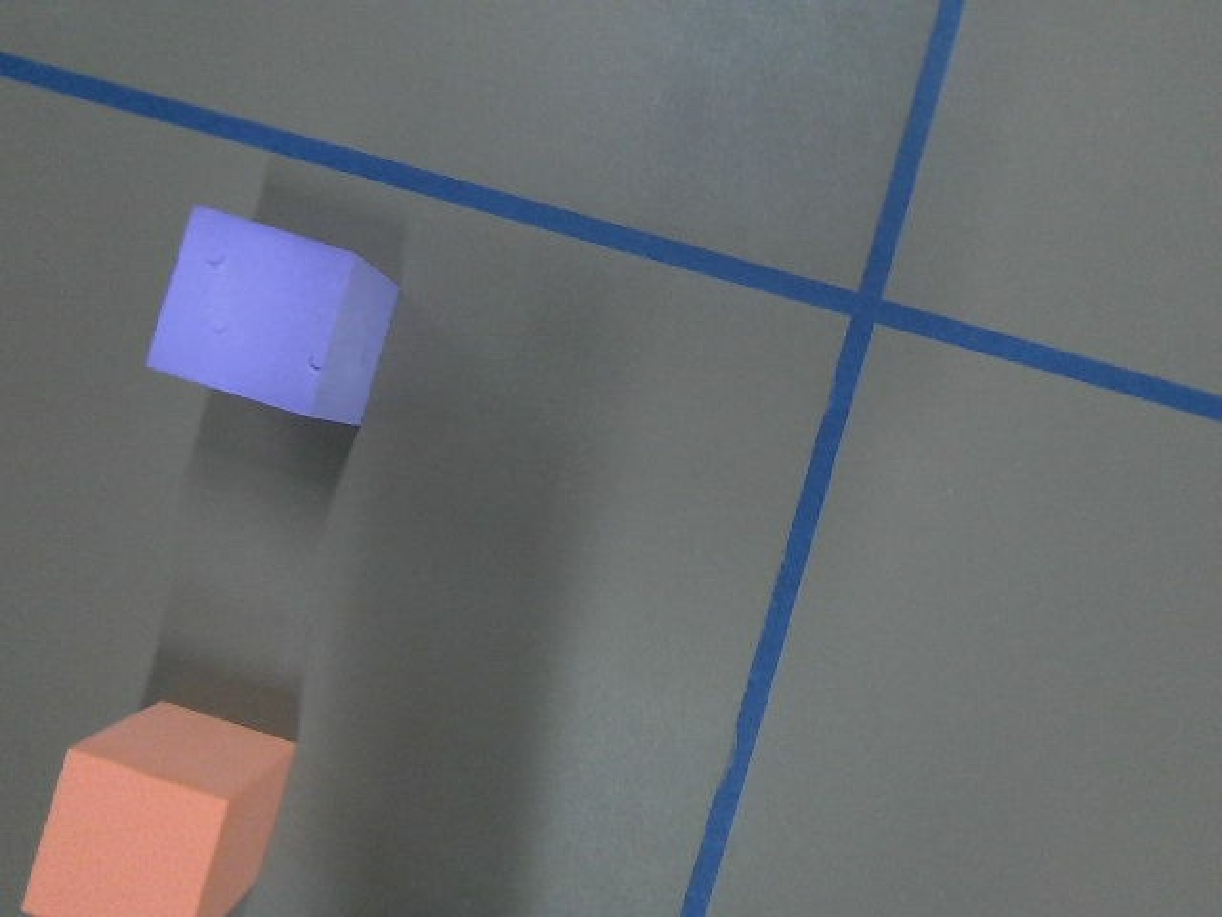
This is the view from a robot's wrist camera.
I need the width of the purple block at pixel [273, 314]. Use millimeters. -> 80 mm
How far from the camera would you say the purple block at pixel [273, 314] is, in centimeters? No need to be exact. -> 31 cm
